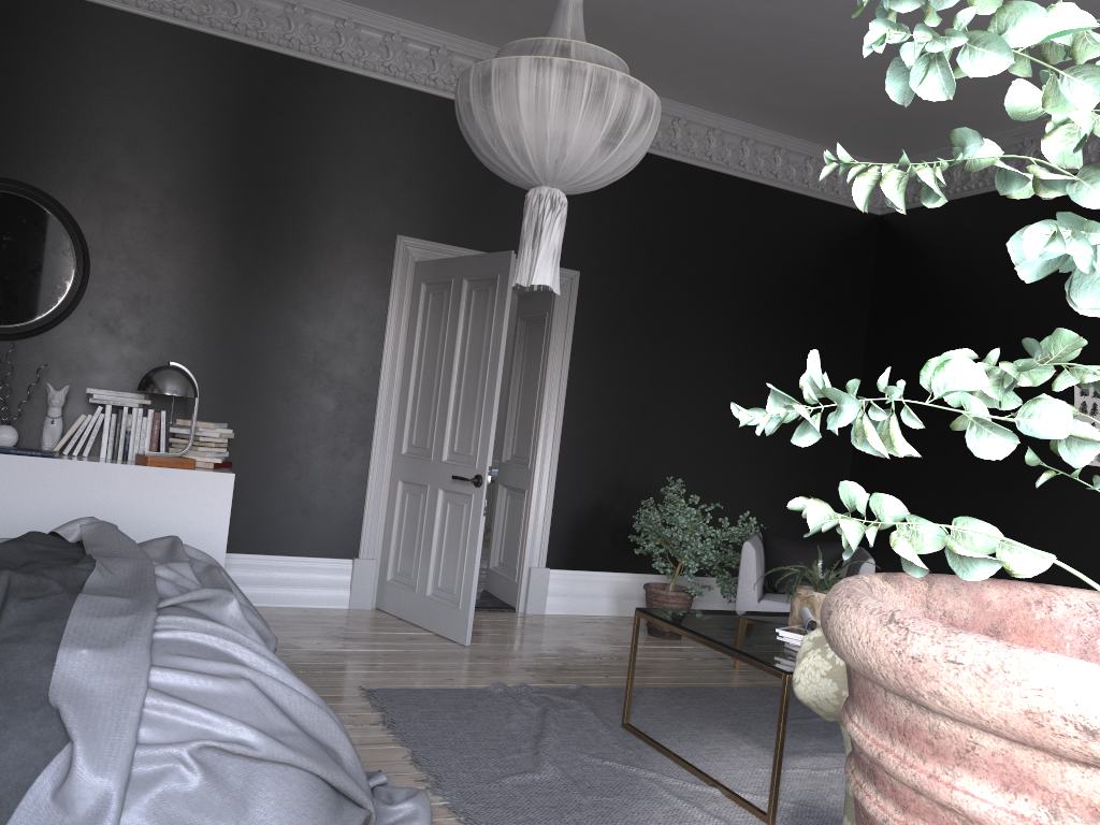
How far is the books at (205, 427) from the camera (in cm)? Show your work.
Edges: (171, 427), (233, 432)
Actual size ≈ 37.8 cm
Apparent size = sqrt((233 - 171)^2 + (432 - 427)^2) = 62 px
Focal length ≈ 950 px
Distance from the camera = focal length * actual size / apparent size = 950 * 37.8 / 62 = 579.2 cm
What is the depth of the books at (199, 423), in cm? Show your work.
Edges: (175, 422), (227, 427)
Actual size ≈ 31.6 cm
Apparent size = sqrt((227 - 175)^2 + (427 - 422)^2) = 52 px
Distance from the camera = focal length * actual size / apparent size = 950 * 31.6 / 52 = 577.3 cm
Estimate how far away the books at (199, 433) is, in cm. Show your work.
Edges: (170, 431), (234, 435)
Actual size ≈ 38.5 cm
Apparent size = sqrt((234 - 170)^2 + (435 - 431)^2) = 64 px
Distance from the camera = focal length * actual size / apparent size = 950 * 38.5 / 64 = 571.5 cm
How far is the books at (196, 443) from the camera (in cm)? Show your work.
Edges: (169, 442), (227, 443)
Actual size ≈ 35.3 cm
Apparent size = sqrt((227 - 169)^2 + (443 - 442)^2) = 58 px
Distance from the camera = focal length * actual size / apparent size = 950 * 35.3 / 58 = 578.2 cm
